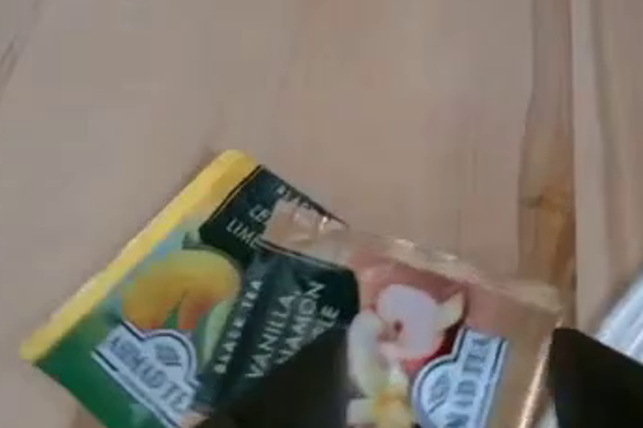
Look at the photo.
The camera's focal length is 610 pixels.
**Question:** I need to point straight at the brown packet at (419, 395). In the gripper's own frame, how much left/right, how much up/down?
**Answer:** 7 millimetres left and 27 millimetres down.

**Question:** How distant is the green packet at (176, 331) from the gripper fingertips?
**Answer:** 79 millimetres.

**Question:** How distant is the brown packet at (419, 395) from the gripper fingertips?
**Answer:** 38 millimetres.

